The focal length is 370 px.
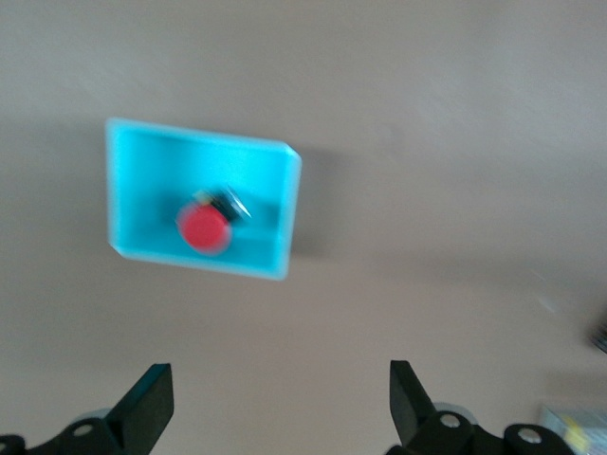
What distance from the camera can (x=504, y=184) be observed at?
0.35 meters

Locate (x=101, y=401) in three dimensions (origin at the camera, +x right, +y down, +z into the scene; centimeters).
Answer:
(-24.7, 20.4, 43.7)

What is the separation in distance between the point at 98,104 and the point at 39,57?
61mm

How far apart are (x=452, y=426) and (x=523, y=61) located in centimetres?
33.1

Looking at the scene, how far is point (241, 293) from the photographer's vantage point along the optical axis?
391 mm

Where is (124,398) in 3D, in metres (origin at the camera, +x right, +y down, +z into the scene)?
(-0.060, 0.055, 0.121)

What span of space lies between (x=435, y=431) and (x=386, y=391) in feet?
1.16

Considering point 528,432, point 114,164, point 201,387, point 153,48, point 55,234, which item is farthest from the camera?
point 201,387

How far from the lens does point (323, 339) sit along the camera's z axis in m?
0.41

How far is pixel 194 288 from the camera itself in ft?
1.28

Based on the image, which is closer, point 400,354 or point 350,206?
point 350,206

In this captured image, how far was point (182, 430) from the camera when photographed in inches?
17.60

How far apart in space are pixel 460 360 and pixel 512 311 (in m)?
0.08

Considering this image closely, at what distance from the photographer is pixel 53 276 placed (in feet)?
1.28

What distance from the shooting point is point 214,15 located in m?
0.31

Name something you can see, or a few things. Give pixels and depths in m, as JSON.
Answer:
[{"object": "cyan tray", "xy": [270, 166], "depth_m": 0.350}, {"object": "red cap", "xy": [205, 227], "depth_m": 0.286}]

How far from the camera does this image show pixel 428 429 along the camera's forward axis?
10.1cm

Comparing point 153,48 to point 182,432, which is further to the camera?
point 182,432
